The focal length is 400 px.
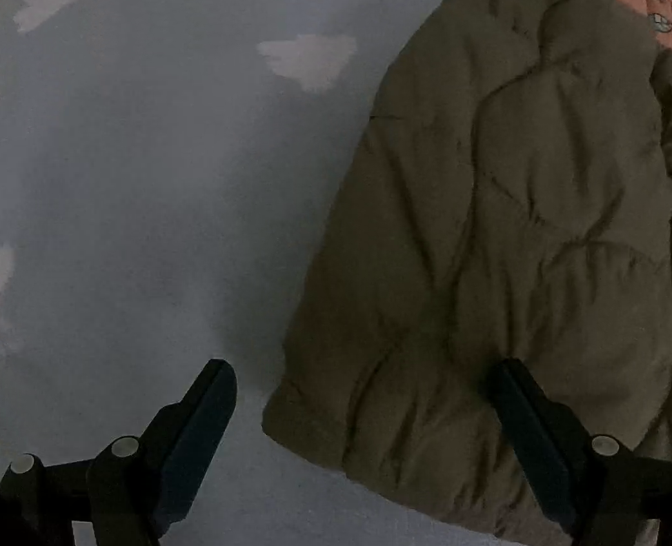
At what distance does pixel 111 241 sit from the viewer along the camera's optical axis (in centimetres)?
19.8

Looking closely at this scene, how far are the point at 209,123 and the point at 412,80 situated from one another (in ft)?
0.481

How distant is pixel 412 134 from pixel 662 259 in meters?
0.109

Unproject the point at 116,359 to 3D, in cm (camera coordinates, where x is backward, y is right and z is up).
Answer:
(-17.4, -11.0, -4.3)

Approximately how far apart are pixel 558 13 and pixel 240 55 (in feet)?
0.735

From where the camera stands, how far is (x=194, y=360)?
17.8cm

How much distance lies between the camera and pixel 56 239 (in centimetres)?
19.5

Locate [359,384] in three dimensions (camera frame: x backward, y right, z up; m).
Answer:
(-0.114, 0.007, -0.033)

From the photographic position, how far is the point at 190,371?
17.6 cm

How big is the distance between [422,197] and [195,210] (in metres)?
0.136

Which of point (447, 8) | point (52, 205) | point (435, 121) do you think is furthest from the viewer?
point (52, 205)

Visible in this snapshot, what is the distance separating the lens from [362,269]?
0.122 metres

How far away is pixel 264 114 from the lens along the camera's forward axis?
0.242 meters

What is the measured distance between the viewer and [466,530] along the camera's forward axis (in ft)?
0.508

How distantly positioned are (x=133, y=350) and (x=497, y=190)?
17.5cm

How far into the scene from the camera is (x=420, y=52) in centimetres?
15.1

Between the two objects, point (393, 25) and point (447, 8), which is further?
point (393, 25)

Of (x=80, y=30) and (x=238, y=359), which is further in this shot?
(x=80, y=30)

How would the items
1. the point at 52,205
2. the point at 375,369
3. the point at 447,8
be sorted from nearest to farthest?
the point at 375,369 < the point at 447,8 < the point at 52,205

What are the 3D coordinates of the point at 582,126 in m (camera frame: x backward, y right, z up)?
(-0.130, 0.098, 0.059)

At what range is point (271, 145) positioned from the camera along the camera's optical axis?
23.1cm

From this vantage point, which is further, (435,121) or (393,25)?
(393,25)

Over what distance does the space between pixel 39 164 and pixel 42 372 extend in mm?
145
